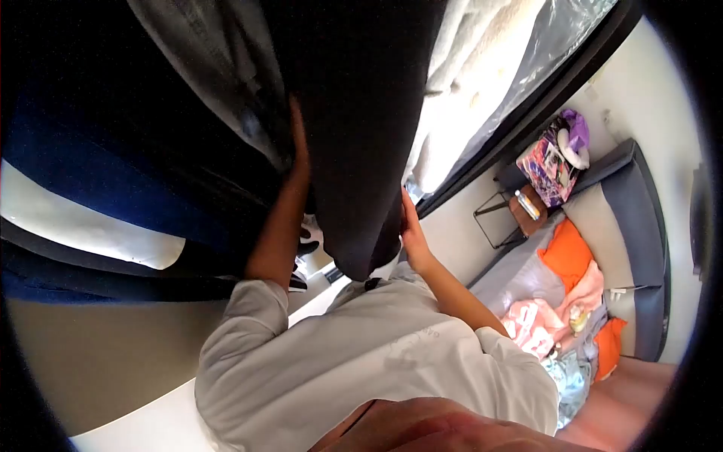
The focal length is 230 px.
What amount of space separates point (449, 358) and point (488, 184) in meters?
1.658

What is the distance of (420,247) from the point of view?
399 mm

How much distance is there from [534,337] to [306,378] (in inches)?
54.95

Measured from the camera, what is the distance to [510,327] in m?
0.920

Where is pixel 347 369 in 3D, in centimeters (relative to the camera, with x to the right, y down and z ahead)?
(-0.6, 16.6, 22.4)

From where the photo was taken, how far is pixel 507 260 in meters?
1.170

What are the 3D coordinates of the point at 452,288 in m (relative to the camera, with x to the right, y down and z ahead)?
(0.195, 0.130, 0.413)

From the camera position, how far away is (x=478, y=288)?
1.195 metres

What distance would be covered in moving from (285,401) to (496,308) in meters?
1.230

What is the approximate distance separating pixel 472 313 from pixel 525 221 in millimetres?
1076

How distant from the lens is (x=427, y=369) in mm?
226

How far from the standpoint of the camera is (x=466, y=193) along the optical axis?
1556 millimetres

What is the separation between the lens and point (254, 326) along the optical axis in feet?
0.895

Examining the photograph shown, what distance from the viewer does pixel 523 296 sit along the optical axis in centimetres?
100.3

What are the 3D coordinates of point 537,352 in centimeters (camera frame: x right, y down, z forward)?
(113.2, 80.5, 91.1)

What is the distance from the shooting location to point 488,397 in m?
0.170

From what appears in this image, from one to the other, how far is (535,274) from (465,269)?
533 mm

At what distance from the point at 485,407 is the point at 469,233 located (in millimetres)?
1525
